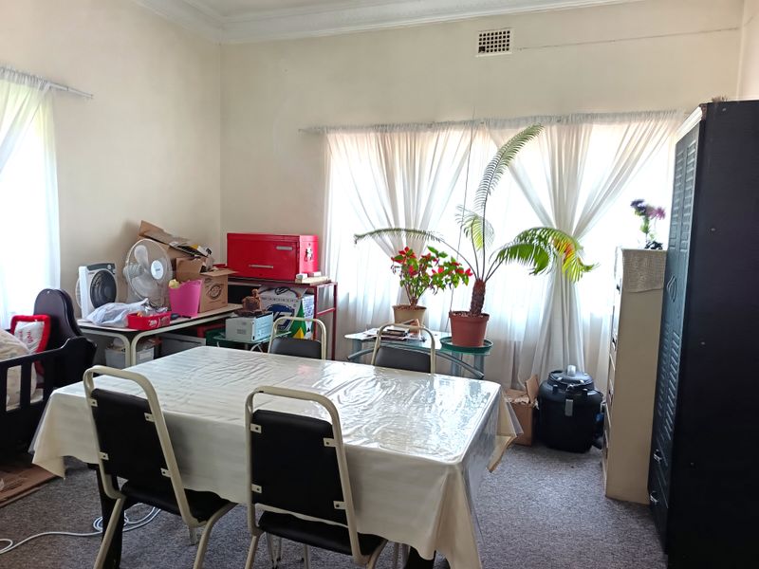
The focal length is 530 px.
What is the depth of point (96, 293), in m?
3.728
